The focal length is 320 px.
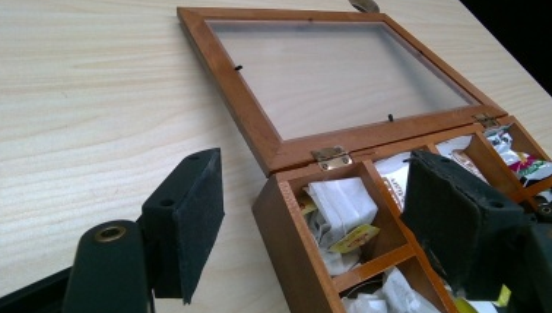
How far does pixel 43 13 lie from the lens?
9.92 inches

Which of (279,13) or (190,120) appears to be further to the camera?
(279,13)

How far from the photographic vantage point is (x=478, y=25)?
0.514 m

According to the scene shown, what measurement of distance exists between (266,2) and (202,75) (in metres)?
0.146

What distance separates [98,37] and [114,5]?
0.044 metres

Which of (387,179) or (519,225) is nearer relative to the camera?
(519,225)

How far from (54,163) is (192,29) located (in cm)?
14.3

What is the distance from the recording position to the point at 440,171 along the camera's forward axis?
0.282ft

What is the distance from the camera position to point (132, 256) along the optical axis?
0.061 meters

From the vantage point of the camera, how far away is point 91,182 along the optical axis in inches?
7.67

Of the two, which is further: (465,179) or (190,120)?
(190,120)

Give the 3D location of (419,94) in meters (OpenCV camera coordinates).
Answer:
(0.163, -0.070, 0.351)

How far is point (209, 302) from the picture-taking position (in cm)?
17.9

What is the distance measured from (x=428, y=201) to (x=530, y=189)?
0.217 meters

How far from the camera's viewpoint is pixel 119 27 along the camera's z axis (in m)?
0.268

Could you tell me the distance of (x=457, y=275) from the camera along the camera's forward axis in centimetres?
7.5

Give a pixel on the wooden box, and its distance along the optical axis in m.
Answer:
(291, 228), 0.167 m

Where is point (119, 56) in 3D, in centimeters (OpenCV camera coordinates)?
(-12.2, -7.8, 25.2)
